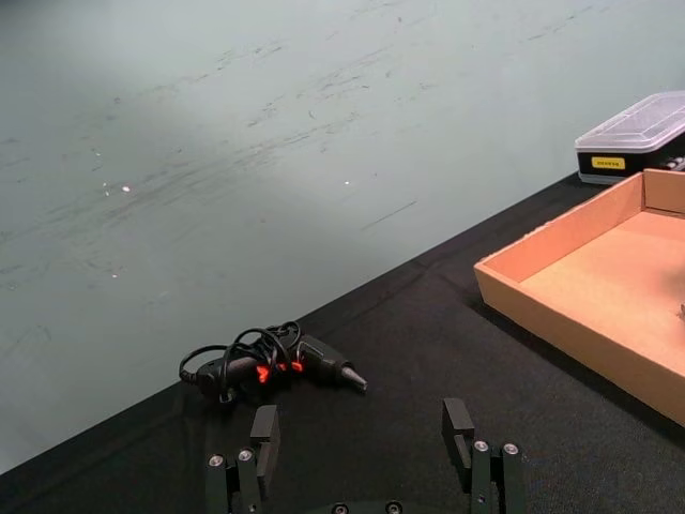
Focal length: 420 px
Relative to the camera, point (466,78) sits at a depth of 28.9 in.
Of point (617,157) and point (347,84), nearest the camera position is point (617,157).
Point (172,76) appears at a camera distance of 23.7 in.
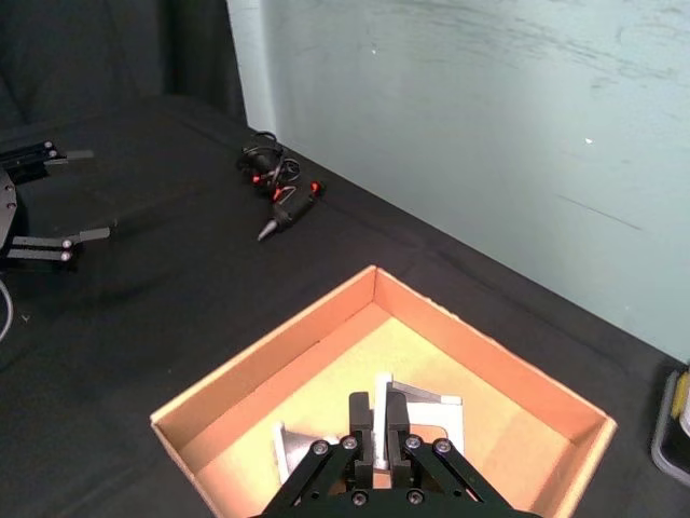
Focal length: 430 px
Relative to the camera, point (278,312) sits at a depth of 14.6 in.
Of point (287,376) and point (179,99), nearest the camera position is point (287,376).
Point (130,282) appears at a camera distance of 15.2 in.
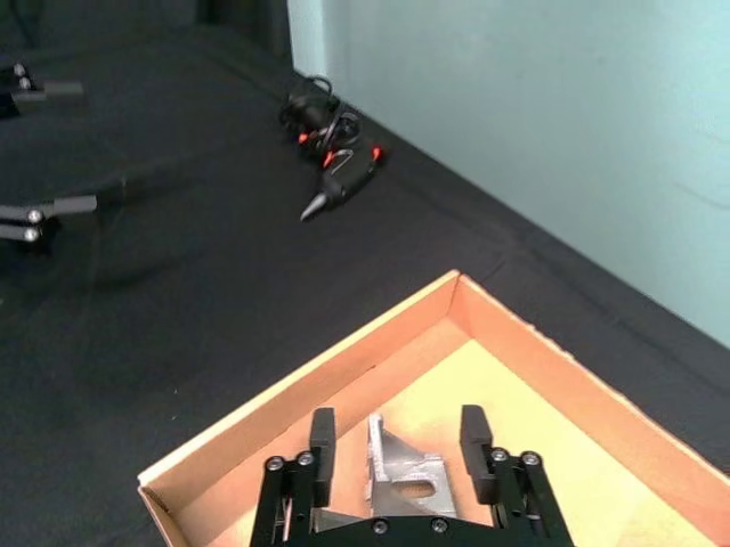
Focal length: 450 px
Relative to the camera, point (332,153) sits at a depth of 15.5 in.
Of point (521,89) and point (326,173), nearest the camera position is point (326,173).
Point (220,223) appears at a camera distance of 14.0 in.
